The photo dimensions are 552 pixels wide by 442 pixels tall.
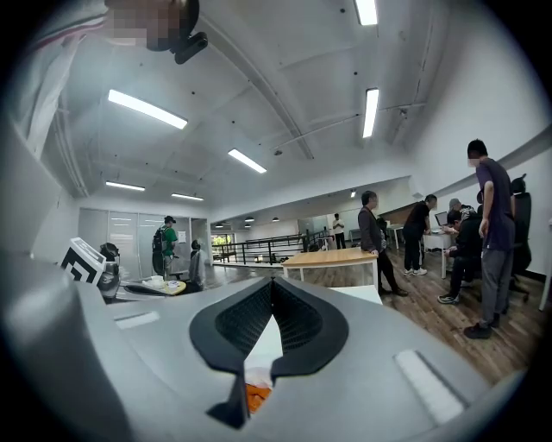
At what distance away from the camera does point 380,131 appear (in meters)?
2.273

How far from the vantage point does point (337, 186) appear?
123.27 inches

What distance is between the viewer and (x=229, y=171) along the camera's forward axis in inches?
159.66

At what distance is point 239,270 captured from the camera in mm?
3932

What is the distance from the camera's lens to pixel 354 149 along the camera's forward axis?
9.581 ft

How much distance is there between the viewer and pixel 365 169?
279.1 centimetres

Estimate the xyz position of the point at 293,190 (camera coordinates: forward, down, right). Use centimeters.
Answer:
(372.7, -74.1, 51.9)

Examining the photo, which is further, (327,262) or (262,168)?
(262,168)

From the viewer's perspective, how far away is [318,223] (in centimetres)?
478.4

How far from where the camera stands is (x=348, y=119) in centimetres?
176.1

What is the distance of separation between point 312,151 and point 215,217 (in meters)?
4.580

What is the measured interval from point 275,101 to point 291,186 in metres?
2.319

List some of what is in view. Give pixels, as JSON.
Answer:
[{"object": "pack", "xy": [254, 394]}]

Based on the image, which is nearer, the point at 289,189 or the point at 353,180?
the point at 353,180

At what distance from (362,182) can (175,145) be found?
4.630m

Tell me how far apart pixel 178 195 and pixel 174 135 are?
1972mm

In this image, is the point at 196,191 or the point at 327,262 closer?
the point at 327,262

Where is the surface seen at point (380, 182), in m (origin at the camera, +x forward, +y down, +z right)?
(2.661, -0.823, 2.608)
